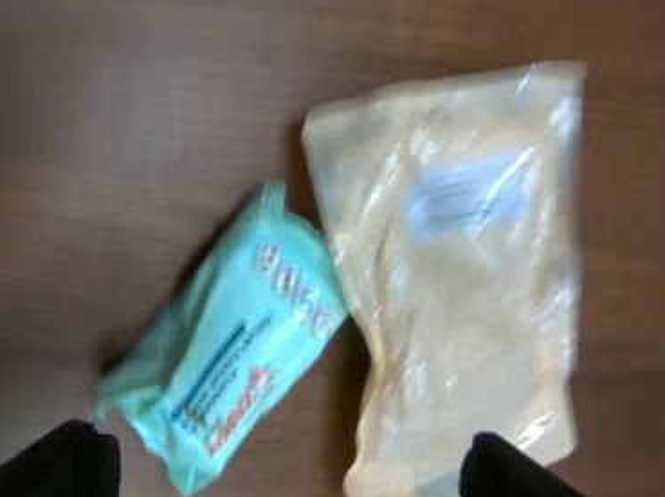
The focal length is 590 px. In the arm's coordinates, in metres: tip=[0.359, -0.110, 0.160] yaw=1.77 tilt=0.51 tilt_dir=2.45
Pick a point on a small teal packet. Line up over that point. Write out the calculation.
Small teal packet: pixel (235, 339)
Spot straight below the gripper: (126, 272)
Error right in the picture ≈ 0.042 m
Error up in the picture ≈ -0.027 m
Picture right, in the arm's axes = (cos(yaw), sin(yaw)) = (cos(1.77), sin(1.77)) = (-0.198, 0.980)
Picture up, in the arm's axes = (-sin(yaw), cos(yaw)) = (-0.980, -0.198)
Move = error right · picture right + error up · picture up = 0.042 · (-0.198, 0.980) + (-0.027) · (-0.980, -0.198) = (0.018, 0.047) m
Target = tip + move = (0.359, -0.110) + (0.018, 0.047) = (0.377, -0.063) m
Length of the move = √(0.018² + 0.047²) = 0.050 m
Lined up before moving (within 0.02 m)? 0.050 ≥ 0.02, so no
